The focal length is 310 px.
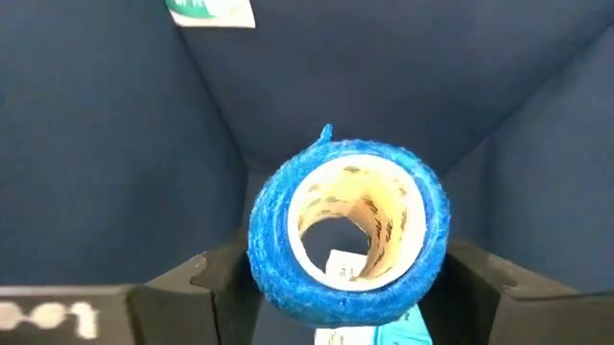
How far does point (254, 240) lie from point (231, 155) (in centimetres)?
21.3

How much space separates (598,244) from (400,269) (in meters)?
0.158

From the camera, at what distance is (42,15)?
0.101m

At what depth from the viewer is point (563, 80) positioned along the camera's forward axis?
0.577 ft

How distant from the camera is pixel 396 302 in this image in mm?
64

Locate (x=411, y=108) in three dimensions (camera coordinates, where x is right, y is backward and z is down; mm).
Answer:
(71, -216, -47)

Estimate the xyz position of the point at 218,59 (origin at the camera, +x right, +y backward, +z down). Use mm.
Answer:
(-56, -192, -72)

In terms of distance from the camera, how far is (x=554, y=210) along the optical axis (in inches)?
7.10

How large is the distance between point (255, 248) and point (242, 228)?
24.5 centimetres

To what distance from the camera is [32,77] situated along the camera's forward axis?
3.89 inches

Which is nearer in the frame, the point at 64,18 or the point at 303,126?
the point at 64,18

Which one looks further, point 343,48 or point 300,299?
point 343,48

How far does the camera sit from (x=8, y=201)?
94 mm

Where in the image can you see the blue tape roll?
[347,228]

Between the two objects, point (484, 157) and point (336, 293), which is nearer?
point (336, 293)

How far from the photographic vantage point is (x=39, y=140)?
10.2 centimetres

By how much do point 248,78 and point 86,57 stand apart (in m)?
0.099

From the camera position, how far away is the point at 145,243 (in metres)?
0.157
